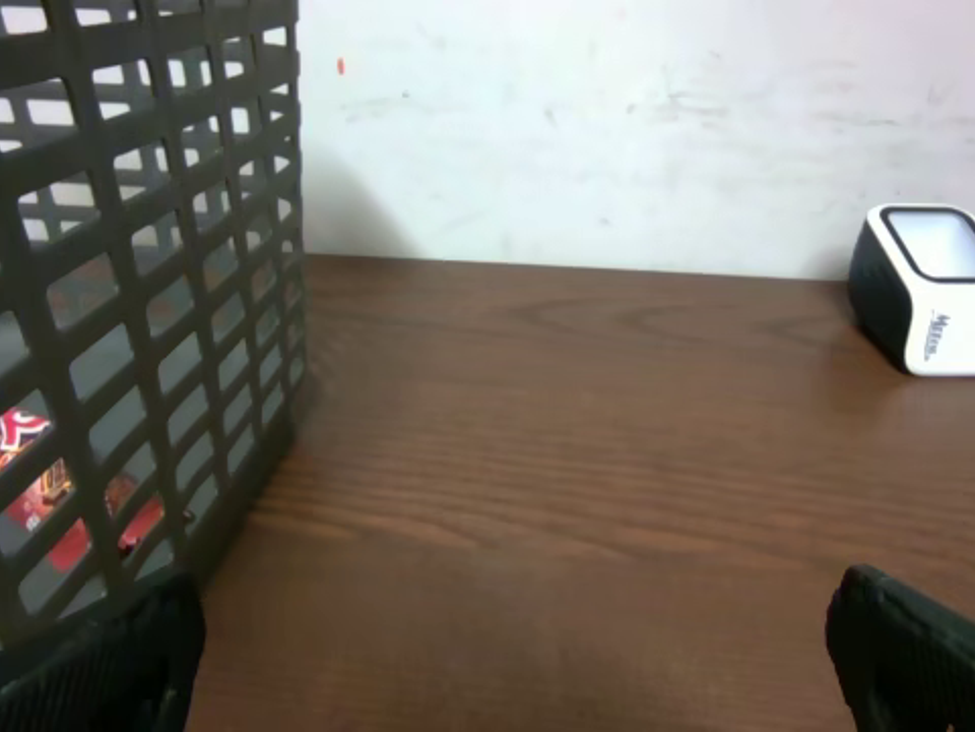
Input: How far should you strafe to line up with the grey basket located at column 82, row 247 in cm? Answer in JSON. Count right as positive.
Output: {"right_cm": -11.3}
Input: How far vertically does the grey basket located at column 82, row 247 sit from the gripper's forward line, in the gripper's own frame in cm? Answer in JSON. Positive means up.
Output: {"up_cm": 2.5}
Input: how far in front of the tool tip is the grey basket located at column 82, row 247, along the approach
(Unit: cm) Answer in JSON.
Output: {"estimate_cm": 9.7}
